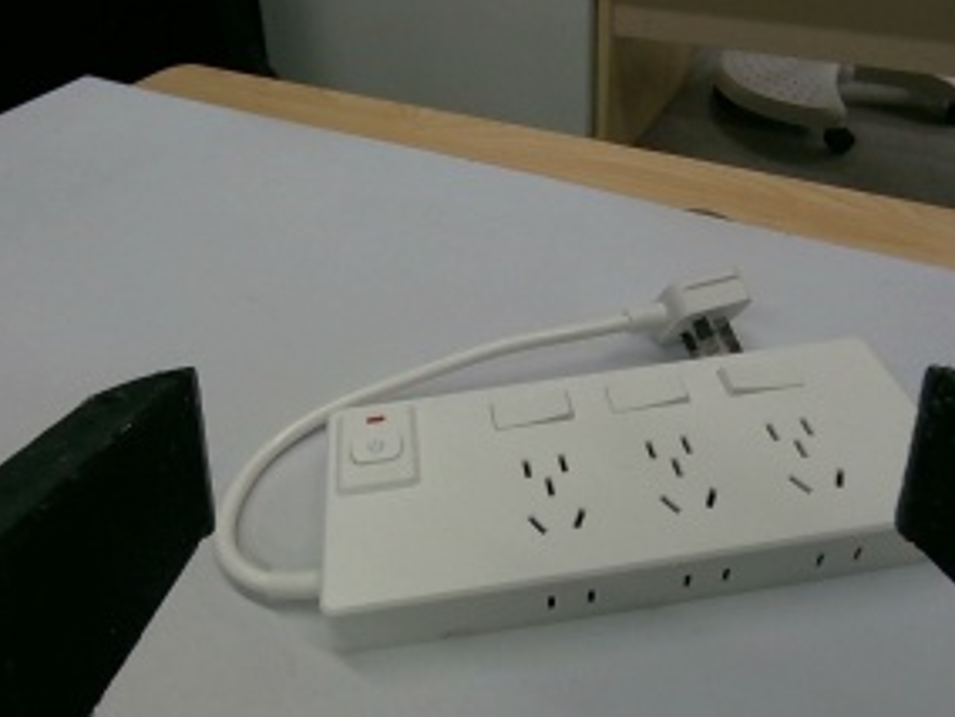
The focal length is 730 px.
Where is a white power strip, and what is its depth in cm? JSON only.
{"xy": [583, 496], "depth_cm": 24.2}
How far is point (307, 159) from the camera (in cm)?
49.6
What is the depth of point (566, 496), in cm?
24.3
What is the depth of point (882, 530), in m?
0.228
